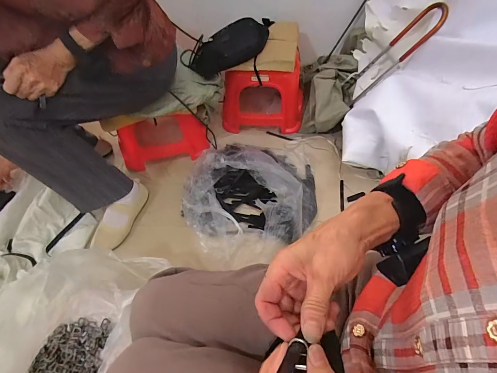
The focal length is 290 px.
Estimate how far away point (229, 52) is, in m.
0.970
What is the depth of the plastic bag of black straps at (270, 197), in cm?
89.9
